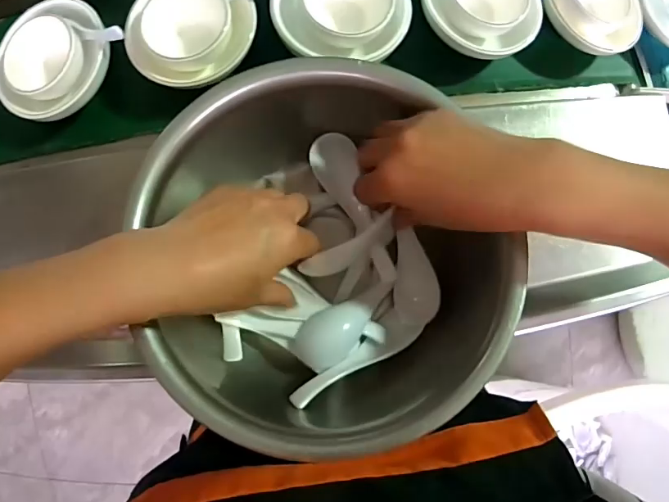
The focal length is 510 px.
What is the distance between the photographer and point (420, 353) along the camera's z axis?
358mm

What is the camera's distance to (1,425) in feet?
4.31

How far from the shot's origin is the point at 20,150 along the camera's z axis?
43.3cm

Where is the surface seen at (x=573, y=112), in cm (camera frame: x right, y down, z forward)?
(22.0, -12.1, 41.2)

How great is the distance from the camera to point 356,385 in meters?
0.38

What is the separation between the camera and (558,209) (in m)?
0.24

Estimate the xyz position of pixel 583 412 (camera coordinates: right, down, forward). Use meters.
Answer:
(0.548, 0.366, 0.977)

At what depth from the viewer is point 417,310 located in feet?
1.20

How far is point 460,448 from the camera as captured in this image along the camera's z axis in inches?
10.36

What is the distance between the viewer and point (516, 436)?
26.5cm

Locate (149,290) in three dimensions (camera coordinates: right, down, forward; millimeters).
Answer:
(-92, 21, 242)

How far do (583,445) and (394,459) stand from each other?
1.02 m

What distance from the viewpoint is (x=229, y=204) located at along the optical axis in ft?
0.93
